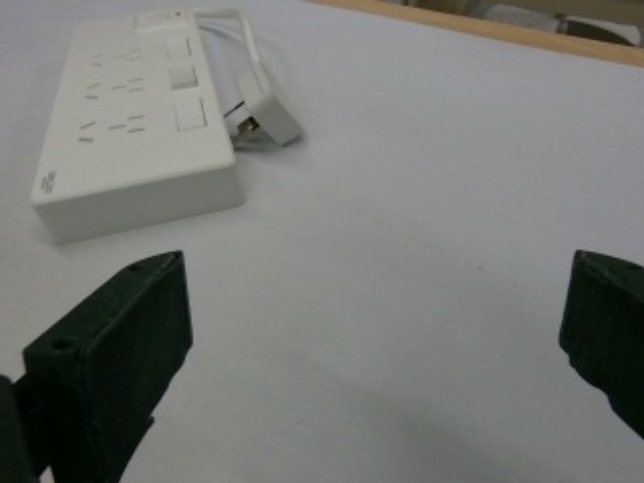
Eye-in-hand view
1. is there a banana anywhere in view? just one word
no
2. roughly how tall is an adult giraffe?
an adult giraffe is usually about 4.5 to 5.5 metres tall.
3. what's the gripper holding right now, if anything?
nothing, it's empty
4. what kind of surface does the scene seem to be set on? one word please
table
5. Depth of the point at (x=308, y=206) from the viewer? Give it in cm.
The scene depth at the point at (x=308, y=206) is 20.9 centimetres.
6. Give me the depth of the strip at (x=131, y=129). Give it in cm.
From where the picture was taken, the strip at (x=131, y=129) is about 21.6 centimetres away.
